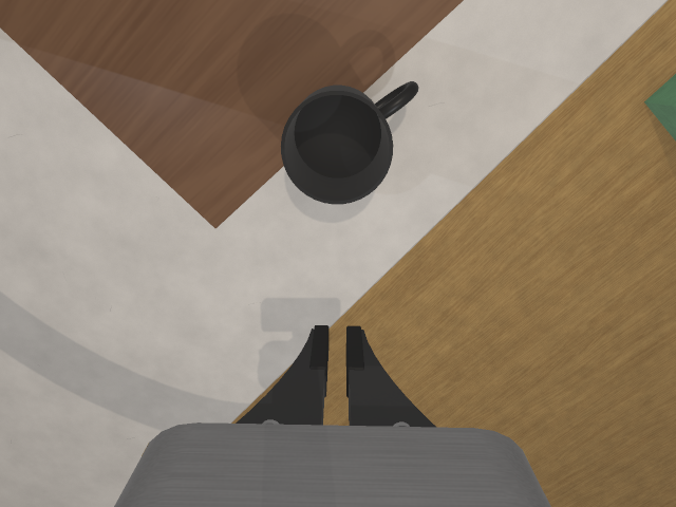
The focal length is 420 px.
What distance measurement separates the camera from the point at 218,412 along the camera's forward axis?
1.835 feet

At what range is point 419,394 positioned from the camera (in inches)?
65.53

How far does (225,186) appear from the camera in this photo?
1.409 feet

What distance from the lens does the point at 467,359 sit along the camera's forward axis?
5.219 ft

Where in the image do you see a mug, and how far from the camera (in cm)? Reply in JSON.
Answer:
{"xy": [341, 142], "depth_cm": 40.6}

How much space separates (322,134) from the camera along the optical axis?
0.403 meters

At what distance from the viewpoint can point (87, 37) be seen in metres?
0.373

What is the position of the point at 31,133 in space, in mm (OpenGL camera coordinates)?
(-300, 117, -409)

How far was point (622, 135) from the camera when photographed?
124.2 cm

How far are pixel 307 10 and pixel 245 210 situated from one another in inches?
7.74

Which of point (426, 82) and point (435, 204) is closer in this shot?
point (426, 82)

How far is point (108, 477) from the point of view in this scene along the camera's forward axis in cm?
61.5

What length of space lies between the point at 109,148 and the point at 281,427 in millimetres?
405

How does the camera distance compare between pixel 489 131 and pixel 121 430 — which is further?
pixel 121 430

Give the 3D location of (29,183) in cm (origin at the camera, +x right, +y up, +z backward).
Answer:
(-31.7, 7.2, -43.0)

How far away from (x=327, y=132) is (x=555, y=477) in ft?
6.811

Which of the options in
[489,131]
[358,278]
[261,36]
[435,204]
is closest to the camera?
[261,36]

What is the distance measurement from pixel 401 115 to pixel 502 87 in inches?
3.73
